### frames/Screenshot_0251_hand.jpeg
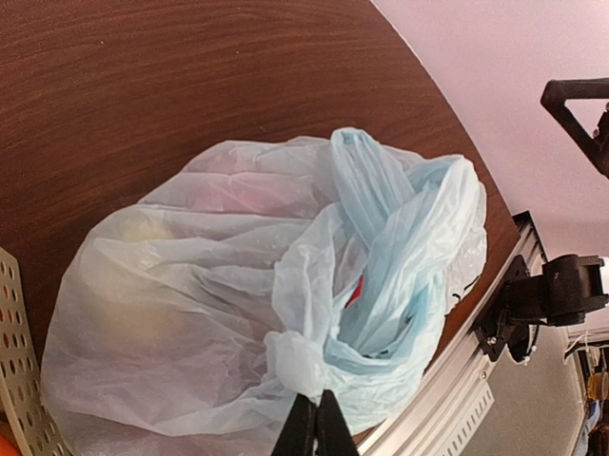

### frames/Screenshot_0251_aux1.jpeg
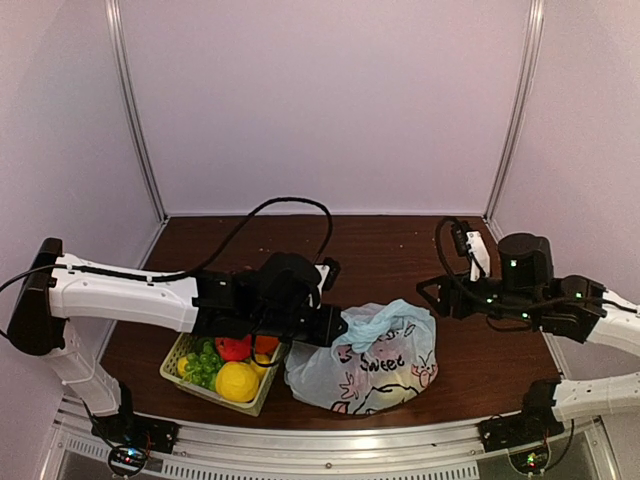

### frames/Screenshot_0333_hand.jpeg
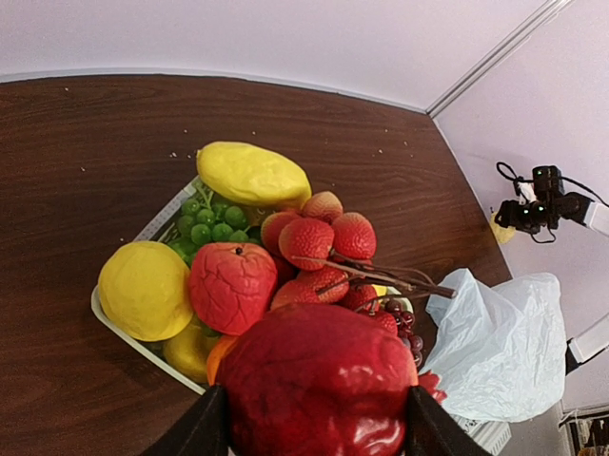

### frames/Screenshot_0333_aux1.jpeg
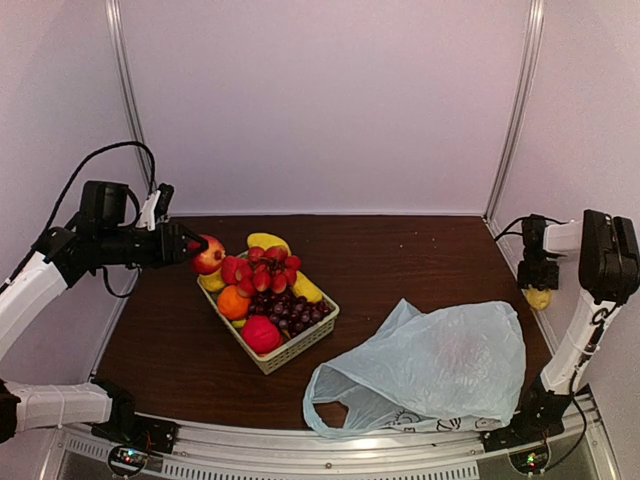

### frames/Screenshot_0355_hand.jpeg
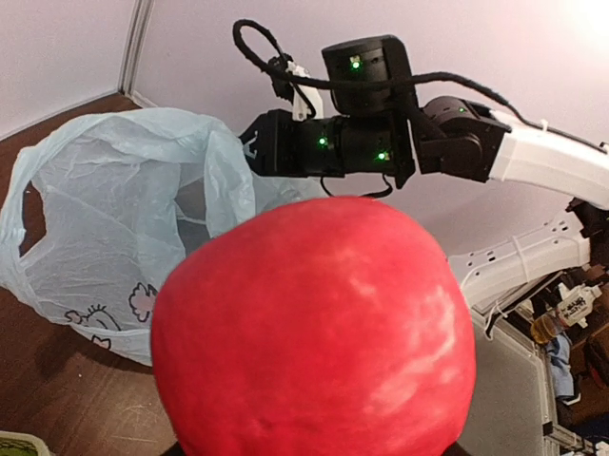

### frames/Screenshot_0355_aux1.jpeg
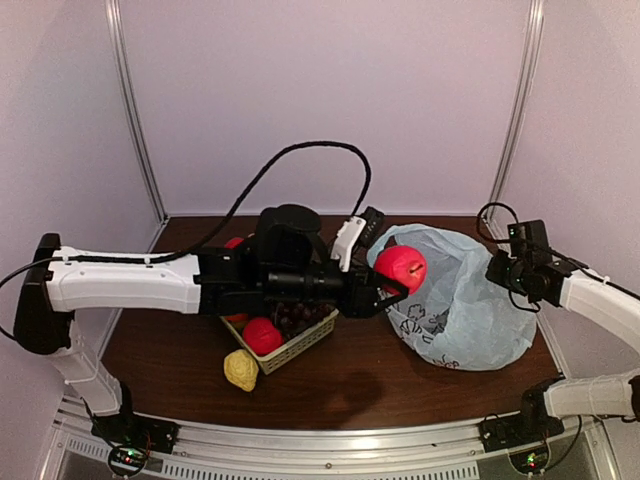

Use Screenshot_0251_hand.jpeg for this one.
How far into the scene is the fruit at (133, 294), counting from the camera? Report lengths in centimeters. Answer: 15.5 cm
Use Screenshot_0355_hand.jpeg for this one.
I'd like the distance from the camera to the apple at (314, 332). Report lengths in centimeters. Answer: 5.0 cm
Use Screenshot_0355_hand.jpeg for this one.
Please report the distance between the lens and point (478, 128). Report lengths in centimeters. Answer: 23.1 cm
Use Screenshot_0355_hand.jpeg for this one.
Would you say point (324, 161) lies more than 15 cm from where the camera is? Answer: yes
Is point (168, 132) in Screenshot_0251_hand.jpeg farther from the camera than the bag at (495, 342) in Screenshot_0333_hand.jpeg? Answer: no
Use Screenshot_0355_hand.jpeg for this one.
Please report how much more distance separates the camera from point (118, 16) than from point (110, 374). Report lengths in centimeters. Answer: 20.2 cm
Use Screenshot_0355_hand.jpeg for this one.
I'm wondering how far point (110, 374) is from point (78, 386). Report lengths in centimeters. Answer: 4.0 cm
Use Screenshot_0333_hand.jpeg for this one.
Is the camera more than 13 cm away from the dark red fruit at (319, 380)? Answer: no
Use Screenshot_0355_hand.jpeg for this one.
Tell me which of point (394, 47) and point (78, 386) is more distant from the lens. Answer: point (78, 386)
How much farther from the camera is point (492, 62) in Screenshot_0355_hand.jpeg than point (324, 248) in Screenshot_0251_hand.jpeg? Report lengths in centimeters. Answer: 27.1 cm
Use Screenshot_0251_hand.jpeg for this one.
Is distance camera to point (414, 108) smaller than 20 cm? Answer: no
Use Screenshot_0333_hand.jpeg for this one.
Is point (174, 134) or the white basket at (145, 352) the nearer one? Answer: the white basket at (145, 352)
